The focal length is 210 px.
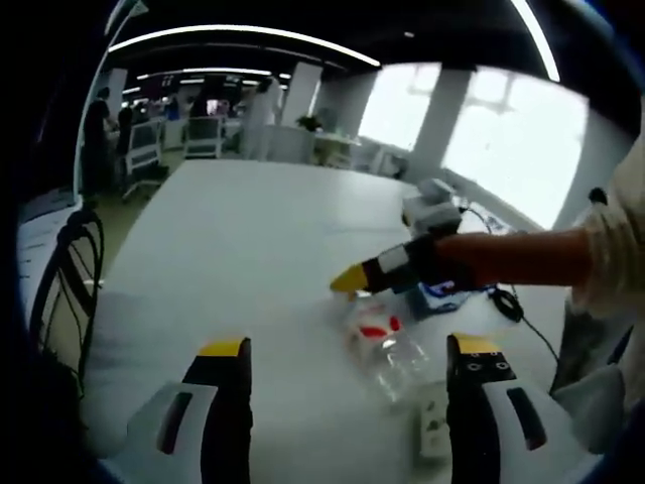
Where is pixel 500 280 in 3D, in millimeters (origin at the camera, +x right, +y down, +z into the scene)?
(191, 38, 206)

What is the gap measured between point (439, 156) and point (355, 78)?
130.74 inches

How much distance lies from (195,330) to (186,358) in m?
0.04

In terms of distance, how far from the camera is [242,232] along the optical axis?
37.7 cm

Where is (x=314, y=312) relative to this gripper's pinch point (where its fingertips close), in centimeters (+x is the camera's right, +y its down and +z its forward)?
(-3.4, 3.4, 15.2)

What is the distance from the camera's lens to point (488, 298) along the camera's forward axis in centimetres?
41.6

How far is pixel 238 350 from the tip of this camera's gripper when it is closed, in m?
0.06

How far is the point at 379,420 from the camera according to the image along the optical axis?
167mm

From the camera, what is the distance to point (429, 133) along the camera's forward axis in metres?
2.68

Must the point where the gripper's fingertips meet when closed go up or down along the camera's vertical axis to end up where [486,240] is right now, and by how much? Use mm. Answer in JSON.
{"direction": "up", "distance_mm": 60}

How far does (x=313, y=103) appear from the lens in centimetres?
482.2

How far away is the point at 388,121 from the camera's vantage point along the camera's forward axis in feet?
11.05

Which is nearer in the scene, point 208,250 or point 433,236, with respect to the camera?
point 433,236

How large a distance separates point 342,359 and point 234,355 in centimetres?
17.0

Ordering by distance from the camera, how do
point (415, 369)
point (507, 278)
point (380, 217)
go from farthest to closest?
point (380, 217), point (415, 369), point (507, 278)

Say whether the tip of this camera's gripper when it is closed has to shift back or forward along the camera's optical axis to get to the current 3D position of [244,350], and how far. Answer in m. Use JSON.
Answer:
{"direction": "back", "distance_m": 0.031}

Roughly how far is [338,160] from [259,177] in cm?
238.9

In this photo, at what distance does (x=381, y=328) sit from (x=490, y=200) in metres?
2.62

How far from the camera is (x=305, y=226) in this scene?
463 mm

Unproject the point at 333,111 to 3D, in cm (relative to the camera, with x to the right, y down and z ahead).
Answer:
(-25.6, -364.9, 484.4)

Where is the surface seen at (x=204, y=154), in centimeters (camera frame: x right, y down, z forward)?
(-163.3, -110.8, 195.4)

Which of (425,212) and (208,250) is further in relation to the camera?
(208,250)

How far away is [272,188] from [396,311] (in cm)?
49.8

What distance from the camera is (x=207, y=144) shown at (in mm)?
1920

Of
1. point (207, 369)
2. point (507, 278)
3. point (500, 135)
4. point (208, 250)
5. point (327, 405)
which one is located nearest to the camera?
point (207, 369)

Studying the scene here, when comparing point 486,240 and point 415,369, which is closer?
point 486,240

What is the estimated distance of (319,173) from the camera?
0.88 meters
